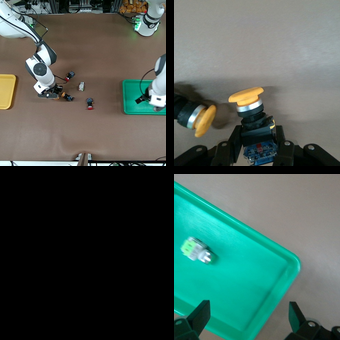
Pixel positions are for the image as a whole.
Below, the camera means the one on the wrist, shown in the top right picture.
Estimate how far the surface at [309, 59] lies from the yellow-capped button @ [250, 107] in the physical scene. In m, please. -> Somewhere around 0.094 meters.
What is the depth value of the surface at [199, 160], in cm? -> Approximately 10.4 centimeters.
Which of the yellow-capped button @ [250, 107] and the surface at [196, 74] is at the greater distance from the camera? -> The surface at [196, 74].
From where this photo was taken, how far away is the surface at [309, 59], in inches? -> I'd estimate 6.4 inches.
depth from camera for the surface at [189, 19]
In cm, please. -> Roughly 17.1 centimeters.
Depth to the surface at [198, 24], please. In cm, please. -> About 17.1 centimeters from the camera.
